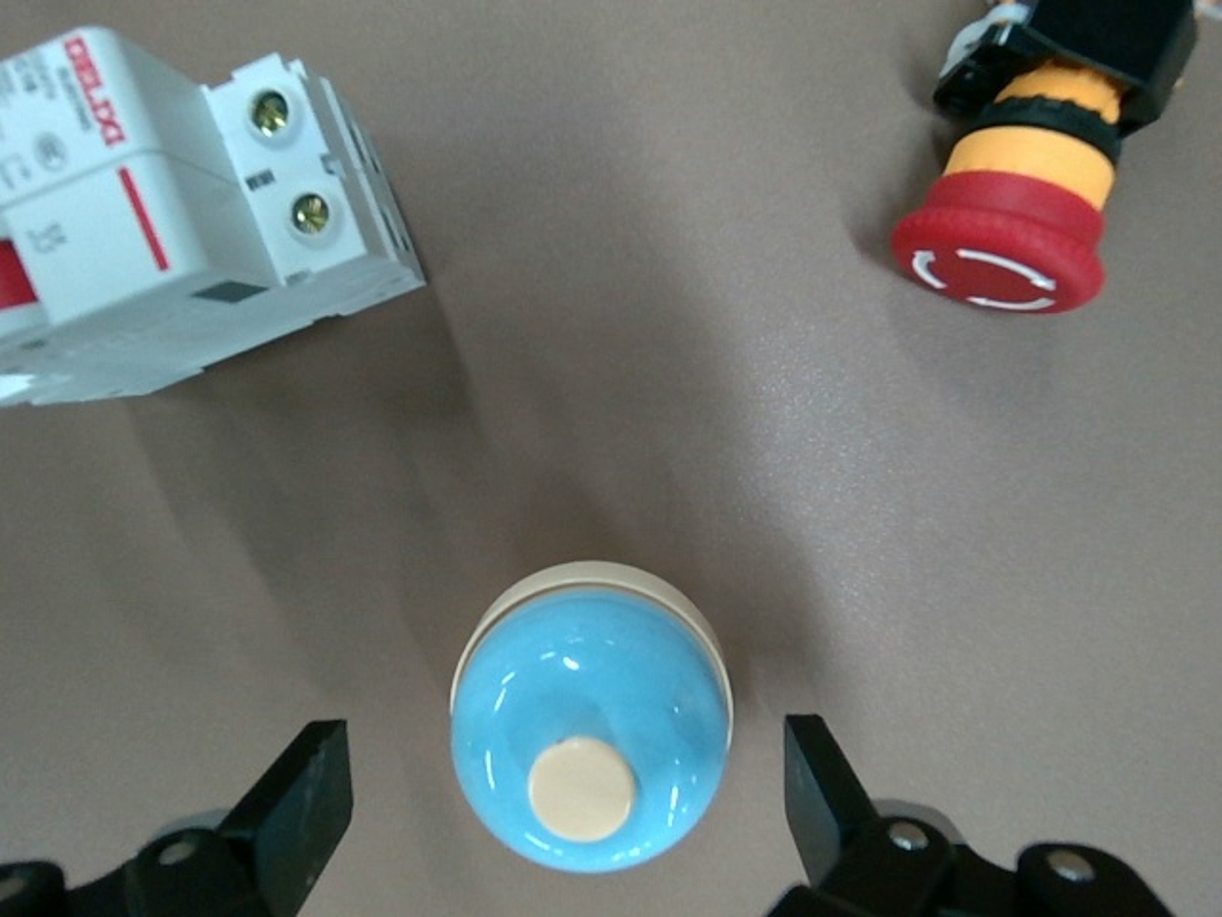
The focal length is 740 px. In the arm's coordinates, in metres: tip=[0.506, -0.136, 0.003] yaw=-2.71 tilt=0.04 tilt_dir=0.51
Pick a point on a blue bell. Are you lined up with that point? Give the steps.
Blue bell: at (589, 717)
Going straight down, the gripper lands at: (566, 730)
Gap right in the image ≈ 0.007 m
Gap up in the image ≈ 0.015 m
Image right, in the arm's axes = (cos(yaw), sin(yaw)) = (cos(-2.71), sin(-2.71)) = (-0.908, -0.418)
Image up, in the arm's axes = (-sin(yaw), cos(yaw)) = (0.418, -0.908)
Move = gap right × image right + gap up × image up = 0.007 × (-0.908, -0.418) + 0.015 × (0.418, -0.908) = (0.000, -0.017) m
New position = tip + move = (0.506, -0.136) + (0.000, -0.017) = (0.506, -0.153) m
Distance to move = √(0.000² + (-0.017)²) = 0.017 m
Lined up (within 0.02 m)? 0.017 < 0.02, so yes
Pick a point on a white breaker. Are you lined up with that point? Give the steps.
White breaker: at (170, 214)
Going straight down, the gripper lands at: (566, 730)
Gap right in the image ≈ -0.049 m
Gap up in the image ≈ 0.101 m
Image right, in the arm's axes = (cos(yaw), sin(yaw)) = (cos(-2.71), sin(-2.71)) = (-0.908, -0.418)
Image up, in the arm's axes = (-sin(yaw), cos(yaw)) = (0.418, -0.908)
Move = gap right × image right + gap up × image up = -0.049 × (-0.908, -0.418) + 0.101 × (0.418, -0.908) = (0.087, -0.071) m
New position = tip + move = (0.506, -0.136) + (0.087, -0.071) = (0.593, -0.207) m
Distance to move = √(0.087² + (-0.071)²) = 0.112 m
Lined up (within 0.02 m)? 0.112 ≥ 0.02, so no
